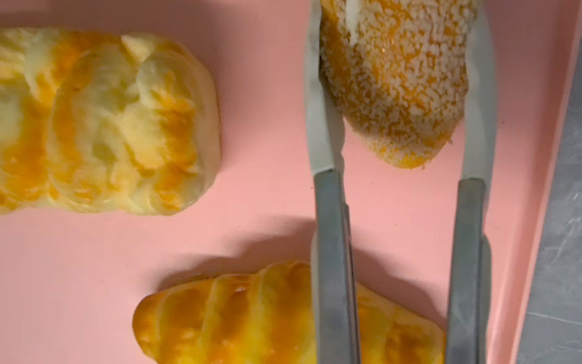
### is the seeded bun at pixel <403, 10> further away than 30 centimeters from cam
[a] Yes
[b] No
[b] No

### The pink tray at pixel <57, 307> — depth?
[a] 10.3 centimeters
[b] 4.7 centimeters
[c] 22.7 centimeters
[c] 22.7 centimeters

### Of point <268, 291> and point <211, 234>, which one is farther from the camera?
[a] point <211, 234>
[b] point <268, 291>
[a] point <211, 234>

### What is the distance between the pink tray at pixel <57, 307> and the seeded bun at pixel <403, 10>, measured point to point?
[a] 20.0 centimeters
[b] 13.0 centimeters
[a] 20.0 centimeters

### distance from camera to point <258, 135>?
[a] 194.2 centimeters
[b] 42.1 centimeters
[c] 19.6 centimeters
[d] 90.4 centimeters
[c] 19.6 centimeters

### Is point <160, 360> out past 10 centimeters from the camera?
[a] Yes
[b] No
[a] Yes

